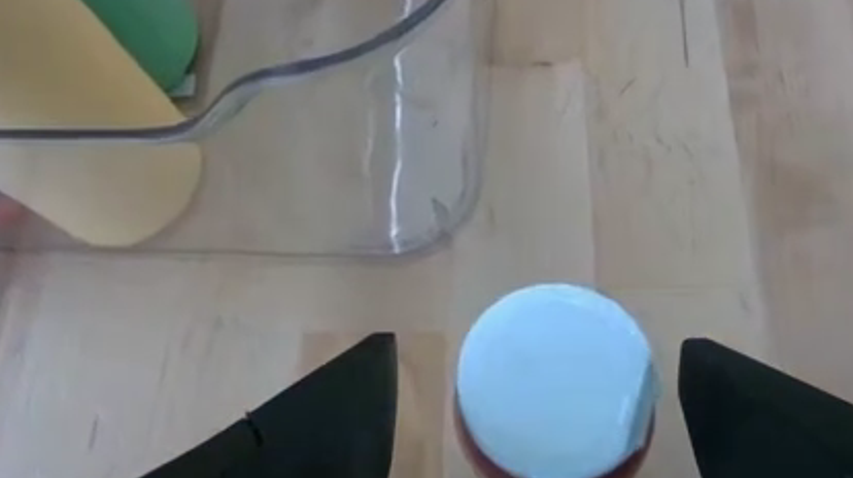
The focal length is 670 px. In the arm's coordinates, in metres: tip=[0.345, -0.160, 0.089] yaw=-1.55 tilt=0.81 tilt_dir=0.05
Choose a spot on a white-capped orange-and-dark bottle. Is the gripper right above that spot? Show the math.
White-capped orange-and-dark bottle: pixel (551, 384)
Going straight down, the gripper lands at: (541, 363)
Offset right in the picture: about 0.001 m
Offset up in the picture: about -0.009 m
Picture right, in the arm's axes = (cos(yaw), sin(yaw)) = (cos(-1.55), sin(-1.55)) = (0.021, -1.000)
Picture up, in the arm's axes = (-sin(yaw), cos(yaw)) = (1.000, 0.021)
Move = offset right * picture right + offset up * picture up = 0.001 * (0.021, -1.000) + (-0.009) * (1.000, 0.021) = (-0.009, -0.001) m
Goal = tip + move = (0.345, -0.160) + (-0.009, -0.001) = (0.336, -0.161) m
Length of the move = sqrt((-0.009)^2 + (-0.001)^2) = 0.009 m
Lined up (within 0.02 m)? 0.009 < 0.02, so yes
